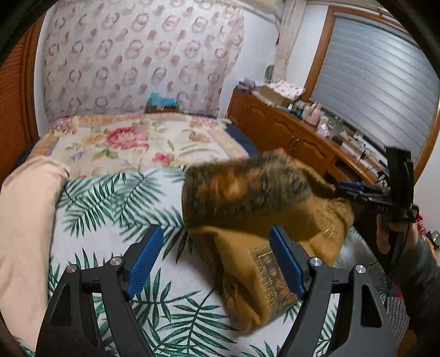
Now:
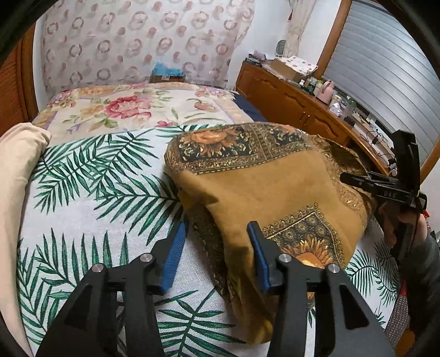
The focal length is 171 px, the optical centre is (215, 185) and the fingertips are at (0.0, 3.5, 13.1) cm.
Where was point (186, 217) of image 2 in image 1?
[190, 239]
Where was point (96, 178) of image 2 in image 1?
[118, 210]
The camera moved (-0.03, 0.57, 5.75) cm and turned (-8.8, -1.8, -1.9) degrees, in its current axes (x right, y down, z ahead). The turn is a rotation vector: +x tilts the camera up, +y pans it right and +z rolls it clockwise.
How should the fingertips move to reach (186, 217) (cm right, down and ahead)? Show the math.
Match in image 1: (190, 239)
Lens distortion: small
Without the rotation = (190, 239) rotated by (8.8, 1.8, 1.9) degrees = (195, 210)
Parallax in x = 195 − 186 = 9 px, too small to triangulate
Depth by eye ≈ 14.6 cm
Right of the camera = (x − centre x) × depth ÷ focal length = (186 − 215) × 14.6 ÷ 171 = -2.5 cm
Down from the camera = (y − centre y) × depth ÷ focal length = (217 − 185) × 14.6 ÷ 171 = 2.7 cm
Offset = (right, down, depth) − fingertips = (-2.5, 2.7, 14.6) − (0.0, 3.5, 13.1) = (-2.5, -0.8, 1.5) cm
Between the fingers? no
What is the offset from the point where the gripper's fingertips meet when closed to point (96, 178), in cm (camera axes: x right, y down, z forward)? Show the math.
Match in image 1: (118, 210)
Lens distortion: too large to triangulate
Depth by eye ≈ 14.1 cm
Right of the camera ≈ -12.0 cm
Down from the camera ≈ -0.7 cm
Offset = (right, down, depth) − fingertips = (-12.0, -0.7, 14.1) − (0.0, 3.5, 13.1) = (-12.0, -4.2, 1.0) cm
Between the fingers? no
